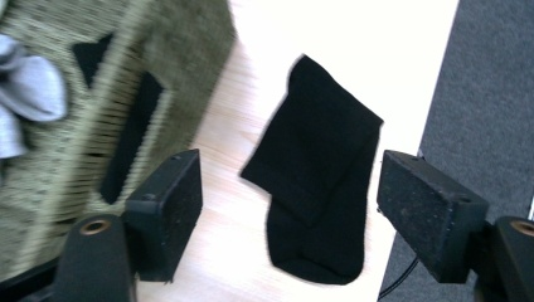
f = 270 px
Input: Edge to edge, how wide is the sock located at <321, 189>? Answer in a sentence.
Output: A grasp on the sock located at <321, 189> requires a jaw opening of about 99 millimetres.
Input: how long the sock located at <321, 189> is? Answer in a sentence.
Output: The physical length of the sock located at <321, 189> comes to roughly 173 millimetres.
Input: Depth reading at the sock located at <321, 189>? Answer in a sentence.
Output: Looking through the camera, the sock located at <321, 189> is about 220 millimetres away.
